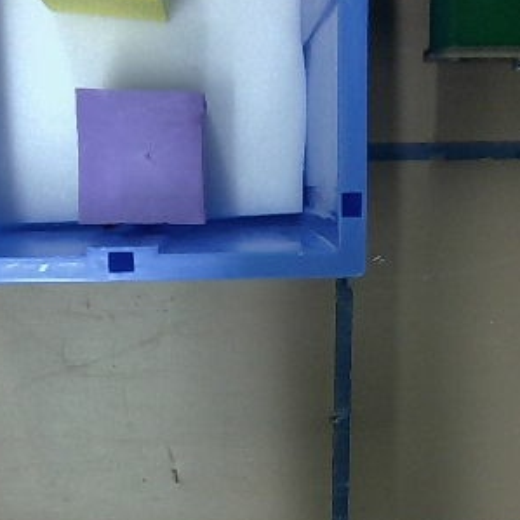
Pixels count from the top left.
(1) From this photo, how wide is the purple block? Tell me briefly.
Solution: Side to side, the width of the purple block is about 6.0 centimeters.
